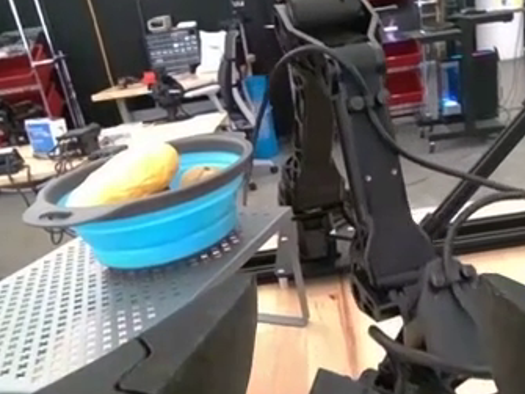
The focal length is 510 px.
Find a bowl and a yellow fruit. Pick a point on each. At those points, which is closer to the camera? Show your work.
Bowl: pixel (155, 215), depth ≈ 41.2 cm
Yellow fruit: pixel (133, 173), depth ≈ 45.8 cm
Compare the depths: 41.2 < 45.8
Answer: bowl
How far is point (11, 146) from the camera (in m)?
2.155
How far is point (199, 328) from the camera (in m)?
0.077
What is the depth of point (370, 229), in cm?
42.5
